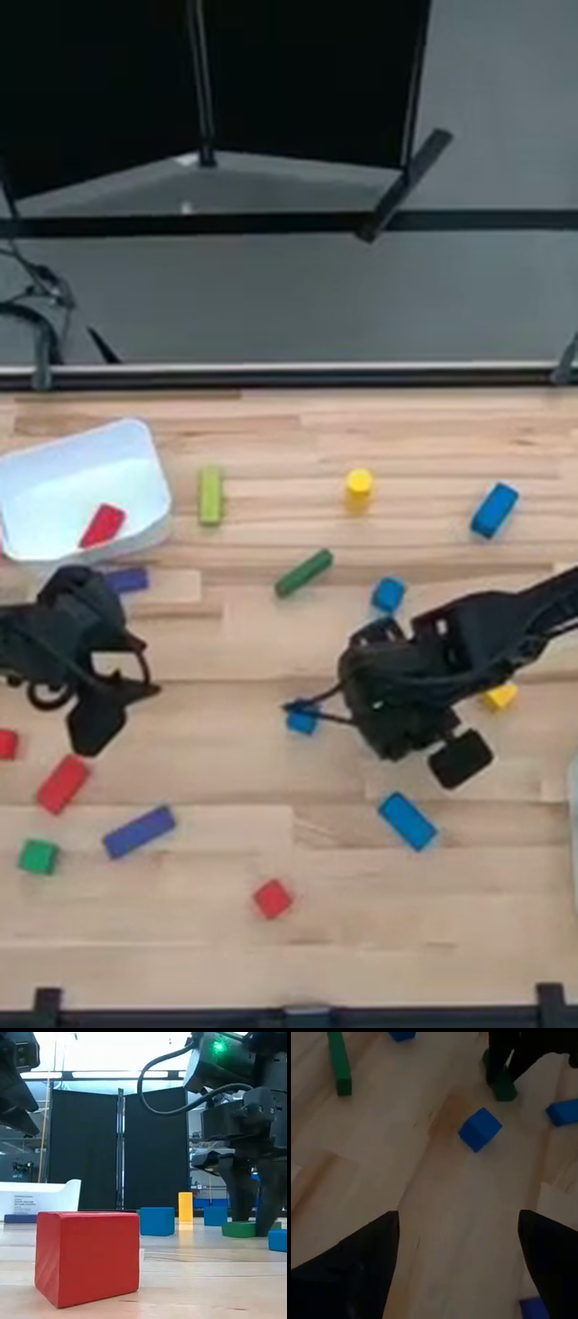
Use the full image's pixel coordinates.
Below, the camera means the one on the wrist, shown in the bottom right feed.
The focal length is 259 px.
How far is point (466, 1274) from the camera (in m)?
0.234
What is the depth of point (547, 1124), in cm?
33.6
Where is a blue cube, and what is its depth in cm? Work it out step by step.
Position in the image: (480, 1128)
Edges: (465, 1143), (493, 1116)
Span in pixels = √((493 − 465)² + (1143 − 1116)²) = 39 px
Actual span ≈ 4.1 cm
Distance from the camera = focal length × actual span / span in pixels = 259 × 4.1 / 39 = 27.2 cm
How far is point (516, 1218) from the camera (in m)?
0.270
